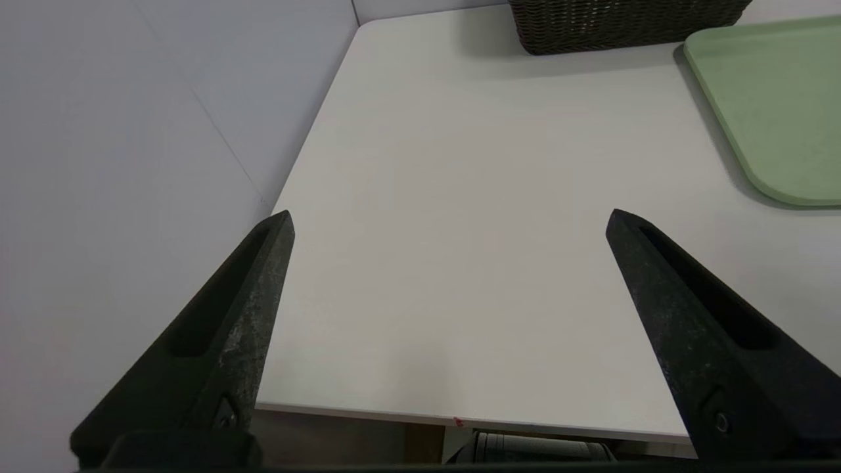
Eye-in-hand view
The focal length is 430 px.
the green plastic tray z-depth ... 0.40 meters
